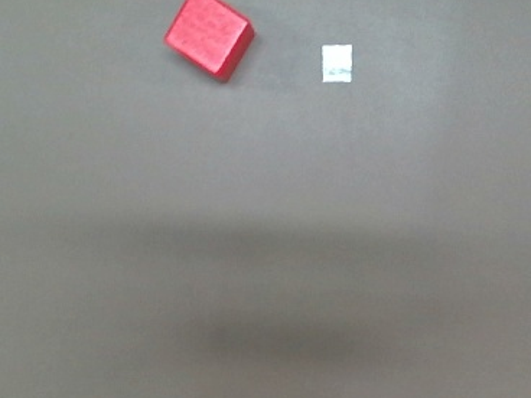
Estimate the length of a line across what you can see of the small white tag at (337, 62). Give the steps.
Actual span ≈ 3.1 cm
Opposite edges: (337, 45), (337, 82)
Span in pixels = 82 - 45 = 37 px
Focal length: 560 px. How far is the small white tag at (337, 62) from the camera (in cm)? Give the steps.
Depth = focal length · actual span / span in pixels = 560 · 3.1 / 37 = 46.9 cm
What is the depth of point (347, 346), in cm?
53.0
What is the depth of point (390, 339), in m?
0.529
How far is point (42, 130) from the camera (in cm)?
48.0
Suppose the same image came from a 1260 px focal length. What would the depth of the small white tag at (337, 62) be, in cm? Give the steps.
Depth = focal length · actual span / span in pixels = 1260 · 3.1 / 37 = 105.6 cm
